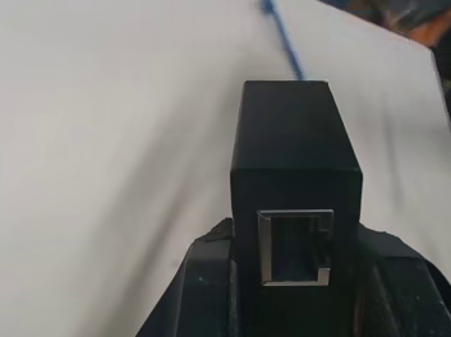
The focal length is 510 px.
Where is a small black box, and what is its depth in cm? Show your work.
Position in the image: (295, 178)
Edge pixels: (235, 255), (351, 255)
Span in the image = 351 - 235 = 116 px
True span: about 1.8 cm
Depth = focal length * true span / span in the image = 510 * 1.8 / 116 = 7.9 cm
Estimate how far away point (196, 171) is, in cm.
26.7
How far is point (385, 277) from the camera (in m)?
0.07
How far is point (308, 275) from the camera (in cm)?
8.0
